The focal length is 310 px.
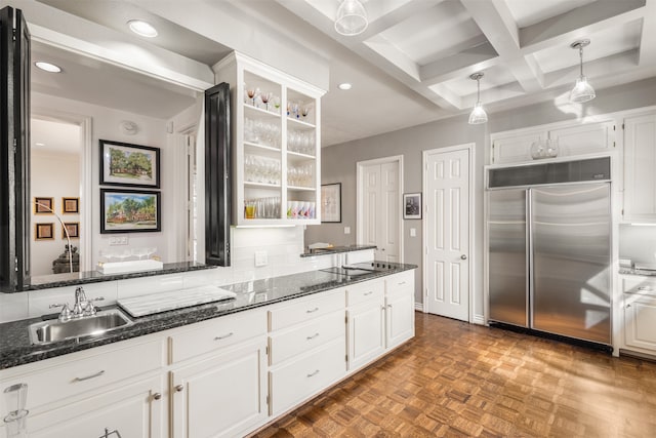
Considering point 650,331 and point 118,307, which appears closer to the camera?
point 118,307

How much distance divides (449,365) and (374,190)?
291 centimetres

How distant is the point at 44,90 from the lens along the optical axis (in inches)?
105

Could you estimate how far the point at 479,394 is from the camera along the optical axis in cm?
241

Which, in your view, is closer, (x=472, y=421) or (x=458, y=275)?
(x=472, y=421)

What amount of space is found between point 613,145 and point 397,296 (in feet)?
8.76

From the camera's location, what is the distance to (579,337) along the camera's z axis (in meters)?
3.25

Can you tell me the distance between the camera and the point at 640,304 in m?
2.95

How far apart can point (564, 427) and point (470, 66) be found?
281 centimetres

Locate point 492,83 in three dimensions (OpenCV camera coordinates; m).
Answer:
(1.82, -1.49, 3.47)

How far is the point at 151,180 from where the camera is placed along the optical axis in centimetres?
336

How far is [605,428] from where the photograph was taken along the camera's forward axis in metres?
2.02

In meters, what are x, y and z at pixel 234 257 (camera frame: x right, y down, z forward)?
(-0.71, 0.30, 2.39)

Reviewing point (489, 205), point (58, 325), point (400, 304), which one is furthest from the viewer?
point (489, 205)

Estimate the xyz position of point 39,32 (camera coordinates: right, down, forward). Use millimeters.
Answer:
(-1473, -953, 1604)

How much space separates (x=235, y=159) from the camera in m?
2.19

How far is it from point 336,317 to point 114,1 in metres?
2.41

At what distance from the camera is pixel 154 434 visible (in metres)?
1.48

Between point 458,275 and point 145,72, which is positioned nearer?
point 145,72

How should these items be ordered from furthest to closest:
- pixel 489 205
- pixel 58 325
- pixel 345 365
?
pixel 489 205 > pixel 345 365 > pixel 58 325

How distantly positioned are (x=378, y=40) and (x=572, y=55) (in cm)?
193

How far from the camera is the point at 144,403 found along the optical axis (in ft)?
4.76

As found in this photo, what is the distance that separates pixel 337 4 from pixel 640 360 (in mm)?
4088
